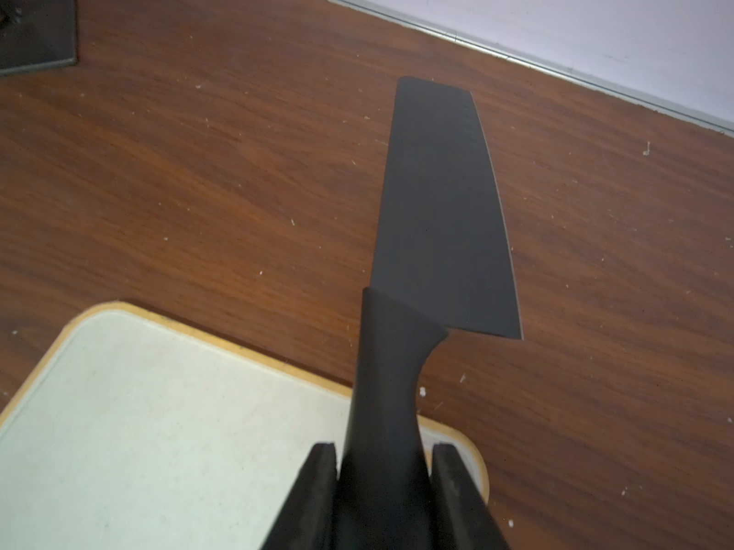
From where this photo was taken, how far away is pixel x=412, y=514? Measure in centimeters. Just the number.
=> 7
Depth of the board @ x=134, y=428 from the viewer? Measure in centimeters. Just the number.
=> 17
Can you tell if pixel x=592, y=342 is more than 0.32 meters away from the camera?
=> No
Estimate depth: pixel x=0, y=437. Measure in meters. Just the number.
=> 0.17
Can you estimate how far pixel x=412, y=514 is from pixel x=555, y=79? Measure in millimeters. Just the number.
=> 410
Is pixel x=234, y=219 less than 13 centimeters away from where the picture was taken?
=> No
